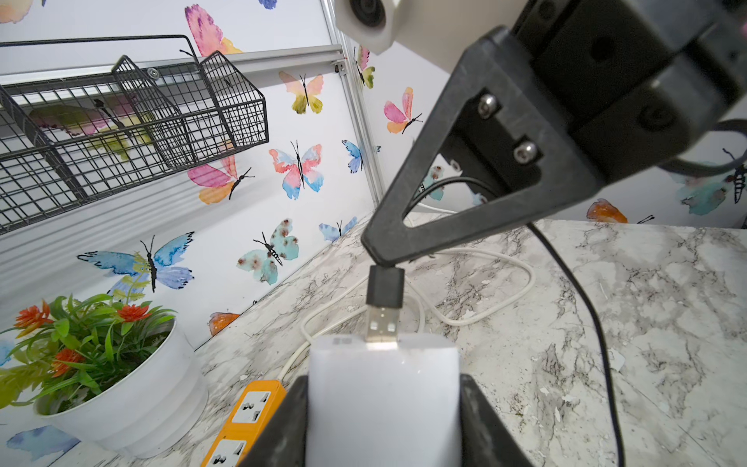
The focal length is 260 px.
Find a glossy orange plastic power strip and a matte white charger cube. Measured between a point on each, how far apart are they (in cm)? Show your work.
Glossy orange plastic power strip: at (237, 432), depth ≈ 27.1 cm
Matte white charger cube: at (382, 390), depth ≈ 7.4 cm
Difference across the image ≈ 20.8 cm
Depth difference = 27.1 − 7.4 = 19.7 cm
Straight-line distance = √(difference across the image² + depth difference²) = √(20.8² + 19.7²) = 28.6 cm
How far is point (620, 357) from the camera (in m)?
0.28
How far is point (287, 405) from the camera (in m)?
0.08
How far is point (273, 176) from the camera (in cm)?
58.1
